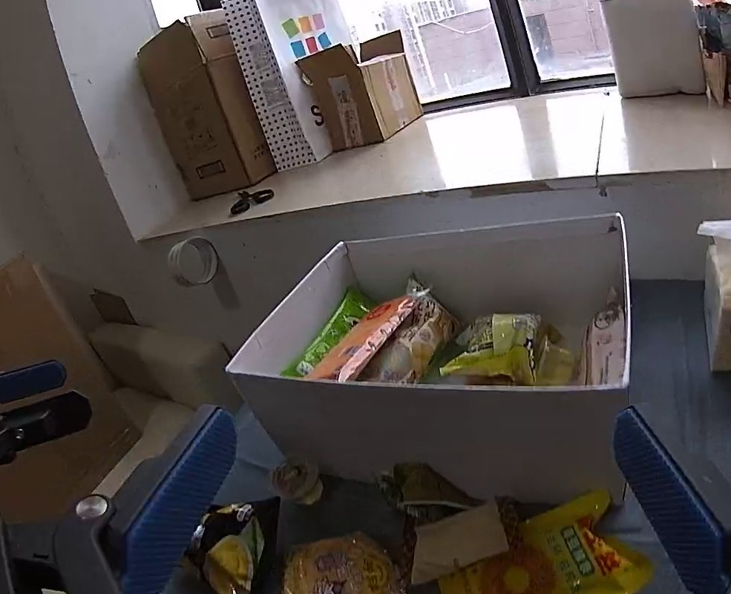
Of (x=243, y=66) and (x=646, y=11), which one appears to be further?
(x=243, y=66)

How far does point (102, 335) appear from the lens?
1.207 metres

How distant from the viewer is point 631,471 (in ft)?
0.295

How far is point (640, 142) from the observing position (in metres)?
0.444

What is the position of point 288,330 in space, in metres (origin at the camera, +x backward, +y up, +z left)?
(-0.414, -0.031, 0.071)

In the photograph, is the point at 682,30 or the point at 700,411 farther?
the point at 682,30

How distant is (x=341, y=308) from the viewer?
1.513 ft

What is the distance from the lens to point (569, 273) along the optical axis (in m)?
0.384

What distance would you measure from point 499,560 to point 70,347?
0.923m

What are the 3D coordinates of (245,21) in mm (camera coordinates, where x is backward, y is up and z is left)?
(-765, 538, 254)

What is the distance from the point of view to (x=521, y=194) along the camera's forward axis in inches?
17.96

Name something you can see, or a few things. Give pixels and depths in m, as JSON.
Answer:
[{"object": "dark chip bag", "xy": [228, 555], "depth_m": 0.282}, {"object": "round cake pack", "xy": [340, 585], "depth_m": 0.261}, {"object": "yellow packet", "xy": [540, 578], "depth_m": 0.220}, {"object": "white box", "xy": [429, 422], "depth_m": 0.269}, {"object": "orange pack", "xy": [366, 340], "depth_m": 0.385}, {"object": "brown wrapper", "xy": [459, 533], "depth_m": 0.264}]

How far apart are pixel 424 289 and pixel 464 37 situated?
2.511 feet

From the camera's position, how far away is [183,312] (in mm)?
983

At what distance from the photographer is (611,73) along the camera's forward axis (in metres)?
0.782

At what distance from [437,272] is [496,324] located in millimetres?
100

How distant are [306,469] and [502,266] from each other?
0.252m

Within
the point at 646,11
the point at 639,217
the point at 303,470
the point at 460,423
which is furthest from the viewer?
the point at 646,11
